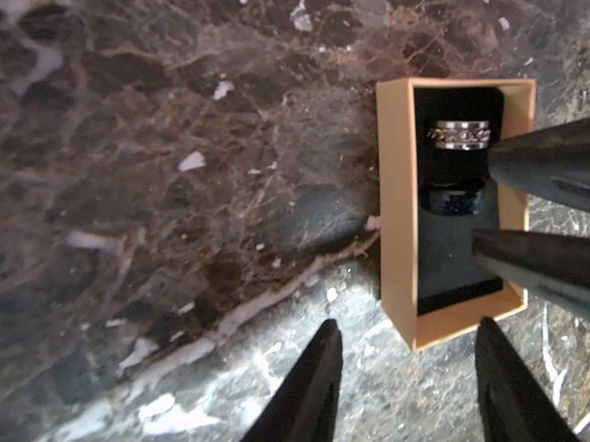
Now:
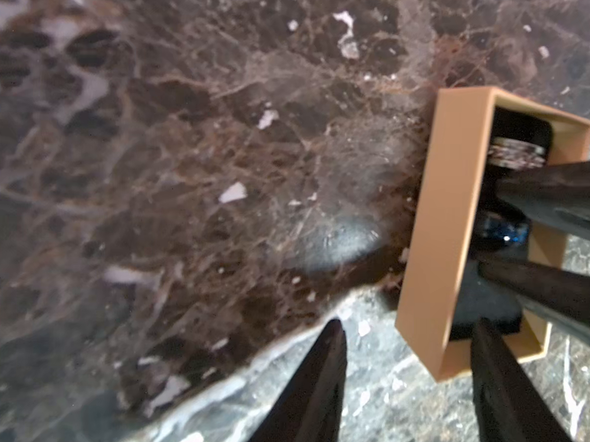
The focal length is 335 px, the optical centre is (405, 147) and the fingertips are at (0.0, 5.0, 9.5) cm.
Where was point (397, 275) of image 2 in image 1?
[364, 243]
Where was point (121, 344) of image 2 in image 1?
[88, 306]
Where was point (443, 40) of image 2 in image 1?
[398, 12]
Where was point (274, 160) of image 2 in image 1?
[232, 130]
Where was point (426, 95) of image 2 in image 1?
[383, 67]
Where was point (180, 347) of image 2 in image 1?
[147, 310]
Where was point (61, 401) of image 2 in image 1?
[31, 360]
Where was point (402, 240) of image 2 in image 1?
[367, 208]
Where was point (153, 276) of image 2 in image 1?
[116, 241]
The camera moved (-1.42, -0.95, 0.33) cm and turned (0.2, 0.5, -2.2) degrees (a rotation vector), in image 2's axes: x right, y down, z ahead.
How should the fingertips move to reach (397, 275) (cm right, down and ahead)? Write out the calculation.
In image 1: (364, 243)
Lens distortion: small
With the camera's turn undone = (364, 243) rotated by (-0.2, -0.5, 2.2) degrees = (357, 243)
Shift in x = 357 - 397 = -40 px
Pixels from centre = 357 - 405 = -48 px
Depth = (focal length × move right - pixels from centre × move ahead) / shift = (335 × (-1.42) - (-48) × 0.33) / (-40) = (-475.7 - (-15.84)) / (-40) = -459.86 / (-40) = 11.5 cm
Right of the camera ≈ -0.3 cm
Down from the camera ≈ 4.1 cm
From the fingertips = (right, down, depth) - fingertips = (-0.3, 4.1, 11.5) - (0.0, 5.0, 9.5) = (-0.3, -0.9, 2.0) cm
Between the fingers? no
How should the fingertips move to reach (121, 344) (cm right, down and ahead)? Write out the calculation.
In image 1: (88, 306)
Lens distortion: small
With the camera's turn undone = (88, 306) rotated by (-0.2, -0.5, 2.2) degrees = (76, 296)
Shift in y = 296 - 344 = -48 px
Pixels from centre = 296 - 147 = 149 px
Depth = (focal length × move down - pixels from centre × move ahead) / shift = (335 × (-0.95) - 149 × 0.33) / (-48) = (-318.25 - 49.17) / (-48) = -367.42 / (-48) = 7.7 cm
Right of the camera ≈ -6.5 cm
Down from the camera ≈ 4.2 cm
From the fingertips = (right, down, depth) - fingertips = (-6.5, 4.2, 7.7) - (0.0, 5.0, 9.5) = (-6.5, -0.8, -1.8) cm
Between the fingers? no
